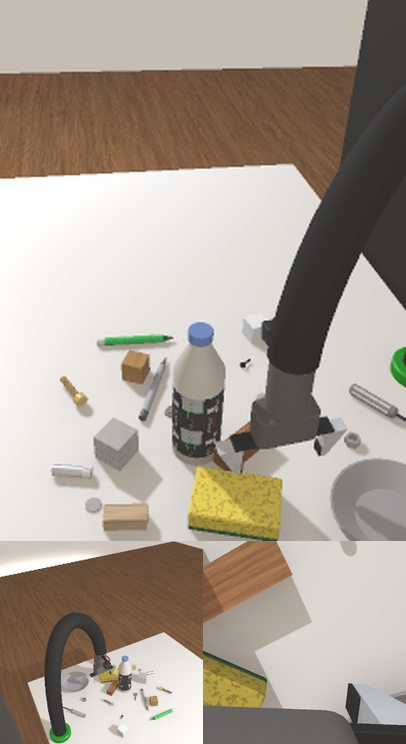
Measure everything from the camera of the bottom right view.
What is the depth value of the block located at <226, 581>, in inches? Maybe 5.7 in.
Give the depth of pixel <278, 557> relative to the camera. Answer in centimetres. Pixel <278, 557> sits about 14.5 cm away.
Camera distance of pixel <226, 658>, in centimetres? 18.4 cm.
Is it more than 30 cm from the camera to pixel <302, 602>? No
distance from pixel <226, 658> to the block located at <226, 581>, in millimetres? approx 64 mm
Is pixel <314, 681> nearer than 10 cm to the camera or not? No
